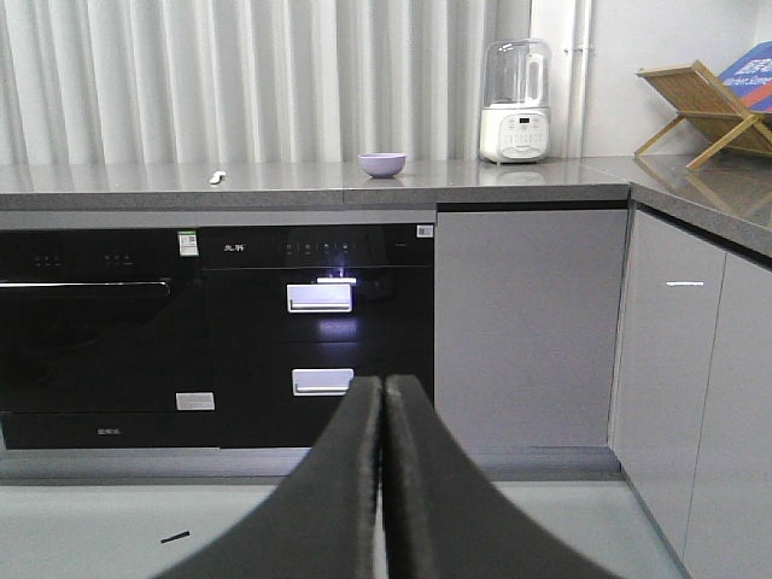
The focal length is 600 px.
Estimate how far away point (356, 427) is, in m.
0.094
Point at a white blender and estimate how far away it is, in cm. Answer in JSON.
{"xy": [518, 101], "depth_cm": 182.6}
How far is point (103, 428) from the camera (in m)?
1.621
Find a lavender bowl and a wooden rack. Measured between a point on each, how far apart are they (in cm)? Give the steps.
Lavender bowl: at (382, 164), depth ≈ 154.2 cm
Wooden rack: at (706, 115), depth ≈ 168.1 cm
Gap across the image ≈ 90.9 cm
Depth gap = 168.1 - 154.2 = 13.9 cm
Straight-line distance = sqrt(gap across the image^2 + depth gap^2) = sqrt(90.9^2 + 13.9^2) = 92.0 cm
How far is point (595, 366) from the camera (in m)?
1.544
